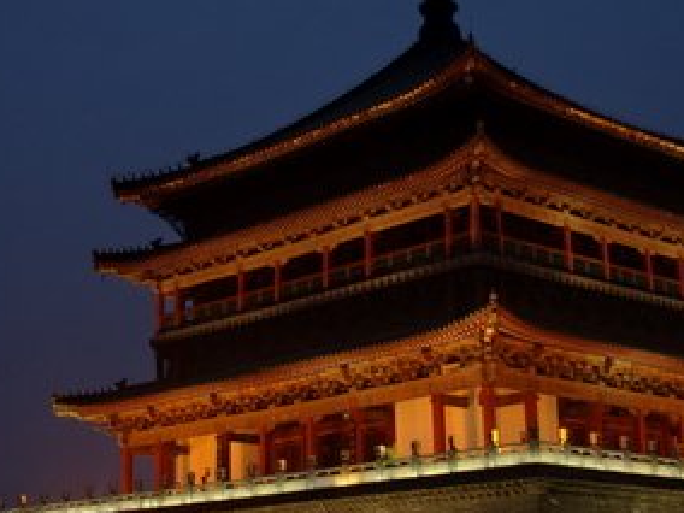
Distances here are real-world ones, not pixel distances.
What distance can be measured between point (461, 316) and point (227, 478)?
8.98 metres

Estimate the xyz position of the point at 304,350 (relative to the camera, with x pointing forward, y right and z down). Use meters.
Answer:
(44.86, -1.08, 2.72)

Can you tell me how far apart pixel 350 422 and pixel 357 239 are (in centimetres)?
571

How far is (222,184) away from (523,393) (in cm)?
1322

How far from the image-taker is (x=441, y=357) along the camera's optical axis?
3992 centimetres

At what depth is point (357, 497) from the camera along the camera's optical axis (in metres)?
37.1

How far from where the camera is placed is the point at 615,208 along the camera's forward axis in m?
44.9

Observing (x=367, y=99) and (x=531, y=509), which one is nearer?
(x=531, y=509)

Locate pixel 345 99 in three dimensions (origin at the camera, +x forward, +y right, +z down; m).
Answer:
(50.26, 0.09, -4.99)

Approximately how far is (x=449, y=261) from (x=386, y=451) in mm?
5880

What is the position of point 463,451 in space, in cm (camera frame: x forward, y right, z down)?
(3524, 275, 443)

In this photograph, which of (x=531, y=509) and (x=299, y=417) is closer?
(x=531, y=509)

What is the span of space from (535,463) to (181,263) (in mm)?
18393

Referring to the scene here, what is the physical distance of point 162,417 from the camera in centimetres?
4750

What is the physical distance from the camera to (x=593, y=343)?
4064 cm

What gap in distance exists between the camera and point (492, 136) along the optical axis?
4397cm

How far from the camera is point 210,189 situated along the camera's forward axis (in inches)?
1944

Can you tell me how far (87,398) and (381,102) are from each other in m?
13.5

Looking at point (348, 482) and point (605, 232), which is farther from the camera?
point (605, 232)

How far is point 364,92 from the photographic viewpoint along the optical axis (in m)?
50.0

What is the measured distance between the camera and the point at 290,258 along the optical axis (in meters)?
47.4
